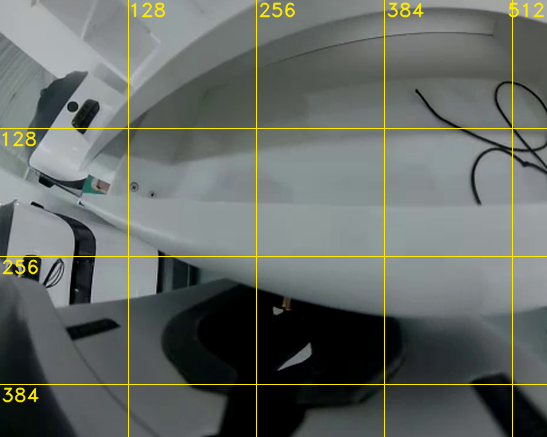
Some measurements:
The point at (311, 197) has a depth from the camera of 153mm.
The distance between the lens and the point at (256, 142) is 193mm.
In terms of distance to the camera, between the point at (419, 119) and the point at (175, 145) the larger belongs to the point at (175, 145).
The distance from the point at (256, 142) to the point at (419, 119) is 170mm.
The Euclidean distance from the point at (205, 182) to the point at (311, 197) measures 152mm.
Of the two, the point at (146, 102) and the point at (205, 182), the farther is the point at (205, 182).
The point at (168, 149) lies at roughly 282mm from the camera.
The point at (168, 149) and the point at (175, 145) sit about 16mm from each other.
